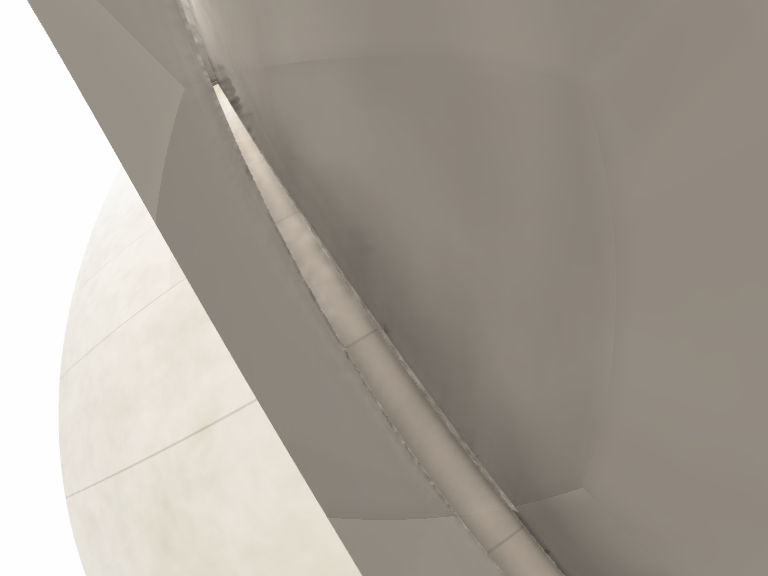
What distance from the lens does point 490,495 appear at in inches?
19.19

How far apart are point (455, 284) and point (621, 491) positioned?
204mm

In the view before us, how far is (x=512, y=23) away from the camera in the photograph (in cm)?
6.4

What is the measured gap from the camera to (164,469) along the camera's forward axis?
56.3 centimetres

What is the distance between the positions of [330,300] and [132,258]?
46.90 inches

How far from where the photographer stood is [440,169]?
15.7 cm

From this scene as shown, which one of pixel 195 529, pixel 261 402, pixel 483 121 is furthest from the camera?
pixel 195 529

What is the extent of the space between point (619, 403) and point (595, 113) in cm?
13.1

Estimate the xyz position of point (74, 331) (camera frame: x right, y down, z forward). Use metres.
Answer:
(-1.606, 0.226, 0.912)

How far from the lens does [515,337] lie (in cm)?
17.7

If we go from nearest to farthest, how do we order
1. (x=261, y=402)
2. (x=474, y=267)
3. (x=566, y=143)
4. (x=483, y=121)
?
(x=261, y=402), (x=566, y=143), (x=483, y=121), (x=474, y=267)

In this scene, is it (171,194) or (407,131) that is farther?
(407,131)

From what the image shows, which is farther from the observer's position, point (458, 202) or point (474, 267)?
point (474, 267)

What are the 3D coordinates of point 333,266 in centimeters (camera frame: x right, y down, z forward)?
(-15.4, -6.6, 89.0)

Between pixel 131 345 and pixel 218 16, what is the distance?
1183mm

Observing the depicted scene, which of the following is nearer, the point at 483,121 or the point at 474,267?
the point at 483,121

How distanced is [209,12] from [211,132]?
1365 mm

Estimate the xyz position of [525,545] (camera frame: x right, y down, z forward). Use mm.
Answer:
(299, 544, 403)

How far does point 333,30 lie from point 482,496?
0.749 metres

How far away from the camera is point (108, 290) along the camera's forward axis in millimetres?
1024

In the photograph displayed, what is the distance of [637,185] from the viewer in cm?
6.2

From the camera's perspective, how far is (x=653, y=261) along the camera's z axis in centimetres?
6.8

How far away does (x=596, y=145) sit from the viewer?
6.9cm
